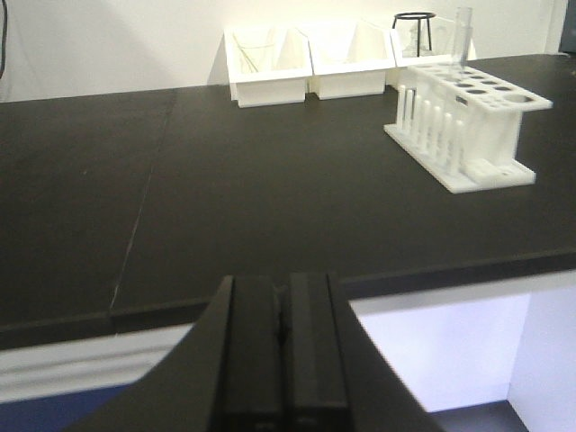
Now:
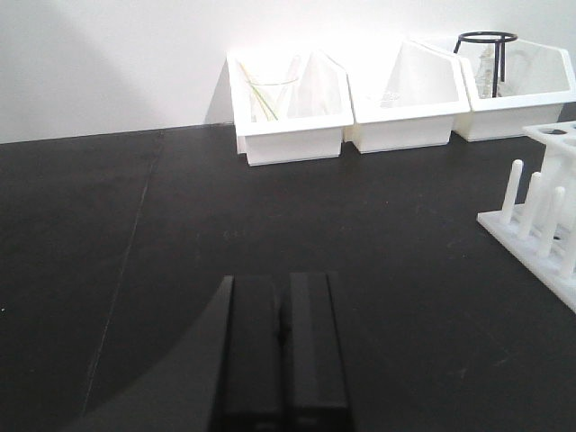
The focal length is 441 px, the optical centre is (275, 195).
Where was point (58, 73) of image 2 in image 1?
[97, 43]
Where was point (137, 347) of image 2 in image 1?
[169, 184]
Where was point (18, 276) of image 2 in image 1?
[90, 160]
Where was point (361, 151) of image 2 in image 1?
[320, 98]
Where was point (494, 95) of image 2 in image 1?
[416, 57]
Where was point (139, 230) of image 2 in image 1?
[164, 140]
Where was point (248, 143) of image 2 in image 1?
[238, 89]
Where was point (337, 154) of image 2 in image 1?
[303, 99]
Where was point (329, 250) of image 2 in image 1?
[287, 146]
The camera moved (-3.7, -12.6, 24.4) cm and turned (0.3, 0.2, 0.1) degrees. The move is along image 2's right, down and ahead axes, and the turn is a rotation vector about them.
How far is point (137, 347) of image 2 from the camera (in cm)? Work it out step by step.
Match in image 1: (169, 184)
Lens distortion: small
With the camera's turn undone = (169, 184) rotated by (-0.3, -0.2, -0.1) degrees = (167, 186)
Disparity in y = 186 − 347 = -161 px
Pixels from centre = 186 − 195 = -9 px
Depth = (focal length × move down − pixels from centre × move ahead) / disparity = (441 × (-12.6) − (-9) × 24.4) / (-161) = (-5556.6 − (-219.6)) / (-161) = -5337 / (-161) = 33.1 cm
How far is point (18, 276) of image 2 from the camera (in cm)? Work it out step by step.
Match in image 1: (90, 160)
Lens distortion: small
With the camera's turn undone = (90, 160) rotated by (-0.3, -0.2, -0.1) degrees = (88, 163)
Disparity in y = 163 − 276 = -113 px
Pixels from centre = 163 − 195 = -32 px
Depth = (focal length × move down − pixels from centre × move ahead) / disparity = (441 × (-12.6) − (-32) × 24.4) / (-113) = (-5556.6 − (-780.8)) / (-113) = -4775.8 / (-113) = 42.3 cm
